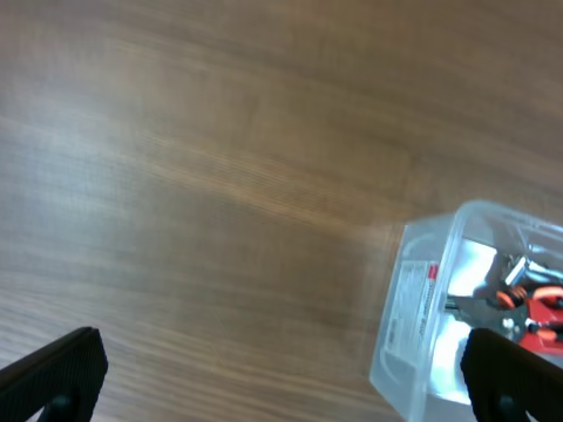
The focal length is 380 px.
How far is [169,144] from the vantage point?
1.090 ft

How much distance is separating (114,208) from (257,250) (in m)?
0.126

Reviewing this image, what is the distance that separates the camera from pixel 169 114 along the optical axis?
335 mm

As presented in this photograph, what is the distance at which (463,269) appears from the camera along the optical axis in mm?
381

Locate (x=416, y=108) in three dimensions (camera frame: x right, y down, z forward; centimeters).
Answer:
(13.8, -10.5, 38.6)

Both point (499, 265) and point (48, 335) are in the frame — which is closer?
point (48, 335)

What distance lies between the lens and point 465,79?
0.401 m

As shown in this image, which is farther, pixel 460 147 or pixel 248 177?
pixel 460 147

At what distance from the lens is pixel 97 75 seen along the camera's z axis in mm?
325

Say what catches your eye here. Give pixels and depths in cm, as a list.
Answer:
- container (415,317): 29.0 cm

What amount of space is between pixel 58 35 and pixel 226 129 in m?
0.160

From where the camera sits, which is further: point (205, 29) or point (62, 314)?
point (205, 29)

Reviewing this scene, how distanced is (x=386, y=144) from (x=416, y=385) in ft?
0.718

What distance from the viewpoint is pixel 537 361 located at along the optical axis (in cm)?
7.2

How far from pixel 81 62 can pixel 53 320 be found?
0.214m

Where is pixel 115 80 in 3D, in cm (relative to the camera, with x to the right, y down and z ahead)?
(-14.2, -11.2, 32.8)

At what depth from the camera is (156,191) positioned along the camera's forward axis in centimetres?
32.7

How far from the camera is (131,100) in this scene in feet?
1.080
